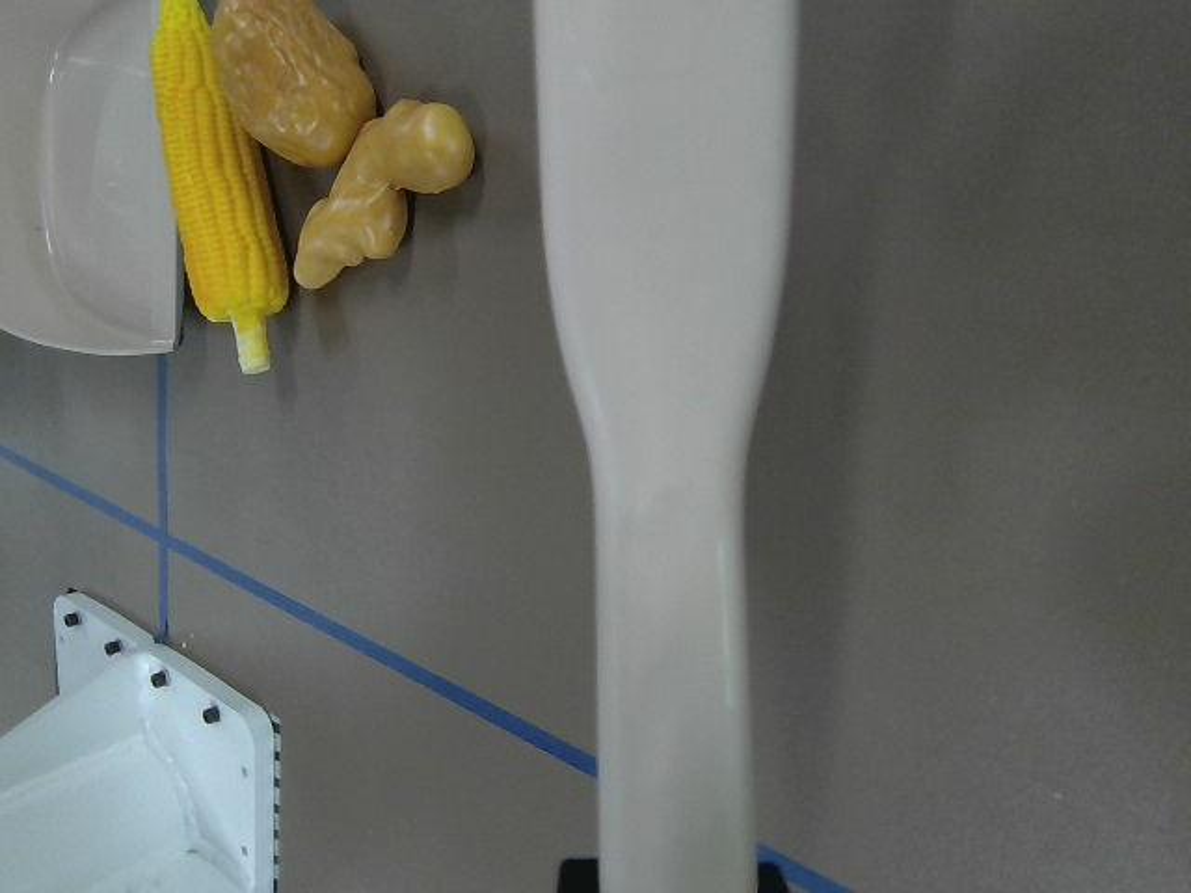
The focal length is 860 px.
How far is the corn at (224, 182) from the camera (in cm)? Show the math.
Real size ~ 4.8 cm
Edge pixels: (171, 195), (263, 174)
Size in pixels = sqrt((263 - 171)**2 + (195 - 174)**2) = 94 px
Depth = focal length * real size / size in pixels = 860 * 4.8 / 94 = 43.9 cm
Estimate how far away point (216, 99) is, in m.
0.445
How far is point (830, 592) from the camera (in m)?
0.321
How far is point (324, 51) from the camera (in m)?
0.395
